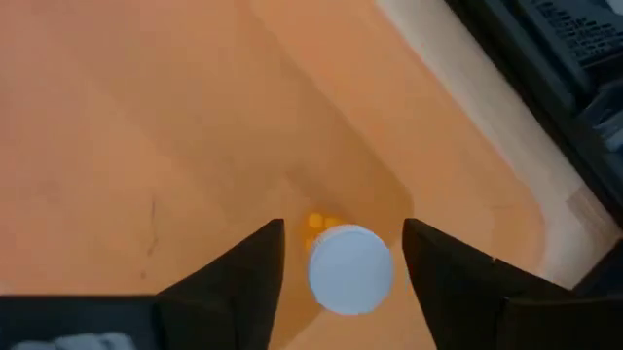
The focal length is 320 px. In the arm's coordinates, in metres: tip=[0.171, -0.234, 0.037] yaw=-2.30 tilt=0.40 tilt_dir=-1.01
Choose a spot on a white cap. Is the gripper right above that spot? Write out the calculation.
White cap: pixel (351, 262)
Where the gripper would land: (343, 230)
Gap right in the picture ≈ 0.000 m
Gap up in the picture ≈ -0.007 m
Picture right, in the arm's axes = (cos(yaw), sin(yaw)) = (cos(-2.30), sin(-2.30)) = (-0.666, -0.746)
Picture up, in the arm's axes = (-sin(yaw), cos(yaw)) = (0.746, -0.666)
Move = gap right * picture right + gap up * picture up = 0.000 * (-0.666, -0.746) + (-0.007) * (0.746, -0.666) = (-0.005, 0.005) m
New position = tip + move = (0.171, -0.234) + (-0.005, 0.005) = (0.166, -0.229) m
Distance to move = sqrt((-0.005)^2 + 0.005^2) = 0.007 m
Lined up (within 0.02 m)? 0.007 < 0.02, so yes
